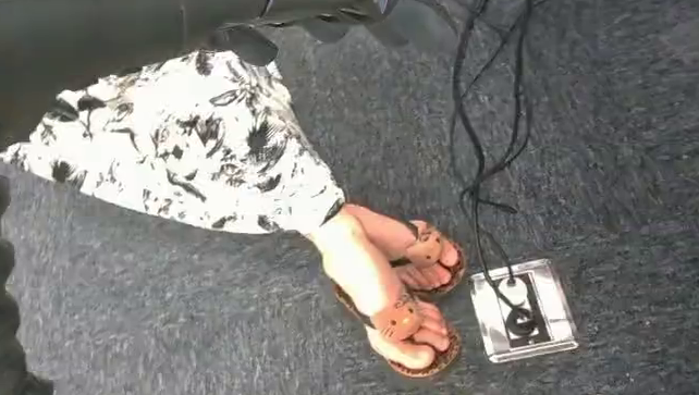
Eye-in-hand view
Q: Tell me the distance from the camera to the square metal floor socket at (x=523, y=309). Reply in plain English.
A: It's roughly 0.653 metres from the lens.
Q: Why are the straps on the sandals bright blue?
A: They're brown, not blue.
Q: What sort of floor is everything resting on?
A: It looks like a dark grey carpeted floor.
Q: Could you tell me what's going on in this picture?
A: A person in a black-and-white patterned skirt and sandals has their feet crossed on the floor, next to a square floor outlet with dark cables plugged in.
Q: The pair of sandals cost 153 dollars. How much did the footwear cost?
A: The sandals cost 153 dollars.
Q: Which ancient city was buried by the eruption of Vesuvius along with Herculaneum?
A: Pompeii.
